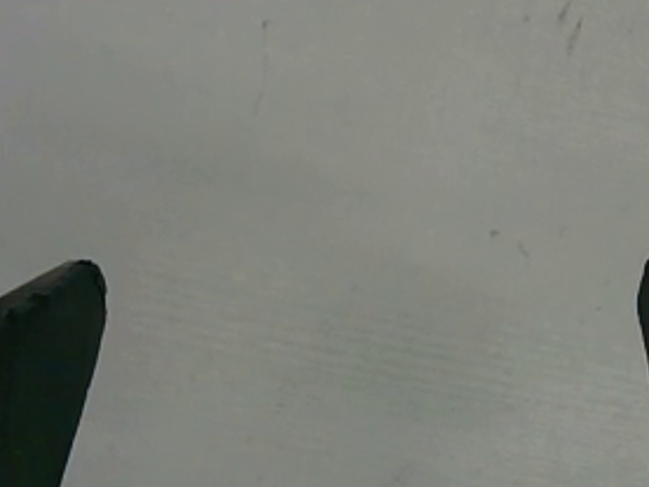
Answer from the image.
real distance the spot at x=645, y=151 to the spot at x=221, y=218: 16 cm
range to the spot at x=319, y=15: 37 cm
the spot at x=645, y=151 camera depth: 34 cm
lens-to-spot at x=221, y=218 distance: 34 cm
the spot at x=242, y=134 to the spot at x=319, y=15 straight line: 6 cm
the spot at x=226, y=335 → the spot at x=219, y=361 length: 1 cm
